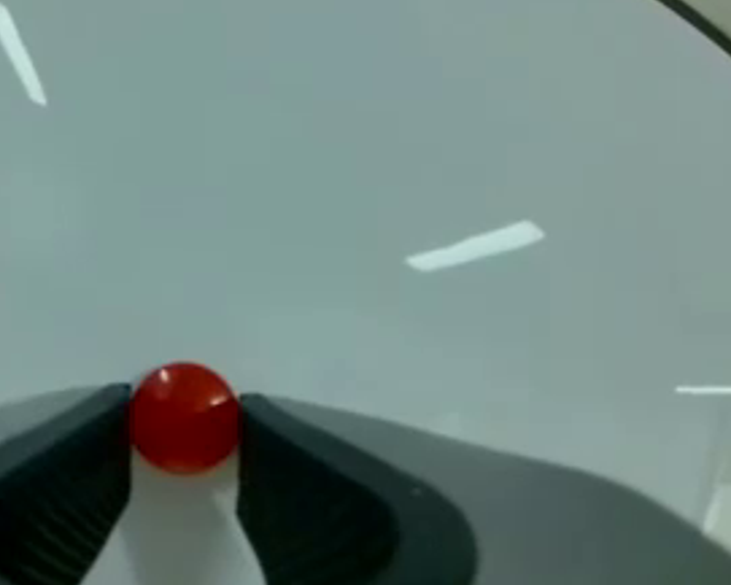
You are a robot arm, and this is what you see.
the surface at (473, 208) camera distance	15.1 cm.
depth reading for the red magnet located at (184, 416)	10.5 cm.
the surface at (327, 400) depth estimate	12.5 cm.
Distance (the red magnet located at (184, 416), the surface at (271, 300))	4.2 cm.
